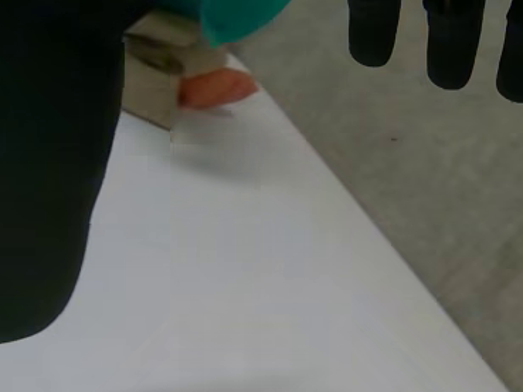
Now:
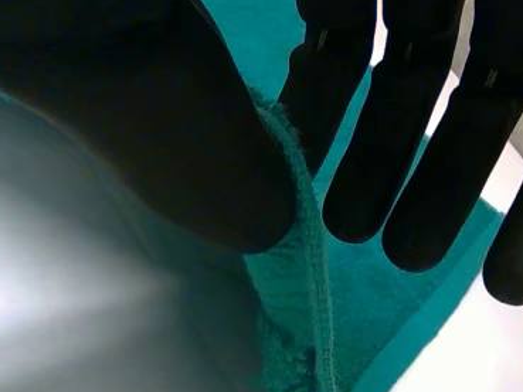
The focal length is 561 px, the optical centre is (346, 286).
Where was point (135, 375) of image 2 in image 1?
out of view
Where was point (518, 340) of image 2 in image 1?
out of view
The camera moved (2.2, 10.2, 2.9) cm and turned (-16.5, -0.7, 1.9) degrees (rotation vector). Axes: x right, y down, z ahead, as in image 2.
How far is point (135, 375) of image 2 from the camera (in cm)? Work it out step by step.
Same point in image 1: out of view, so can't triangulate
Estimated depth ≈ 18.6 cm
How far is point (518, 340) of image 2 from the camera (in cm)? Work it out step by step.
Same point in image 1: out of view, so can't triangulate
Estimated depth ≈ 37.0 cm
